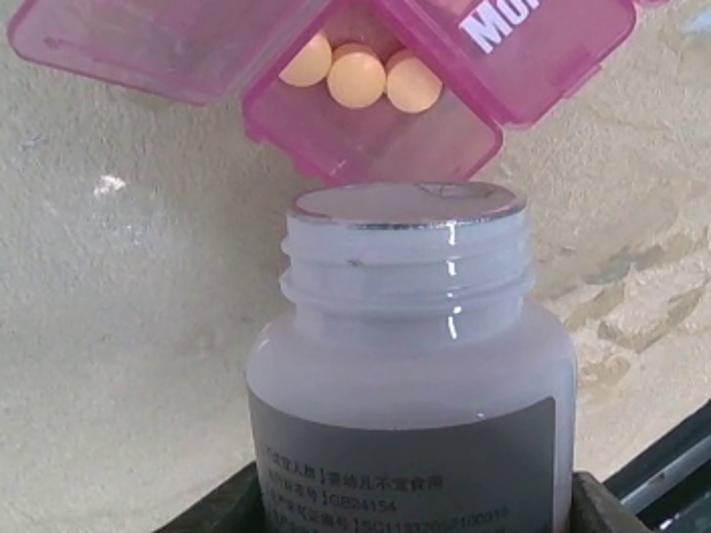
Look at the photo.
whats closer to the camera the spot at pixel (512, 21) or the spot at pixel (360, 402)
the spot at pixel (360, 402)

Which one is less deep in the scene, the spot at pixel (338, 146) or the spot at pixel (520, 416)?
the spot at pixel (520, 416)

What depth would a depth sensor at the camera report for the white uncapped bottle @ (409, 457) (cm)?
10.0 cm

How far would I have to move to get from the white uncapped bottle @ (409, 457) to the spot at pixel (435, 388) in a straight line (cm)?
1.0 cm

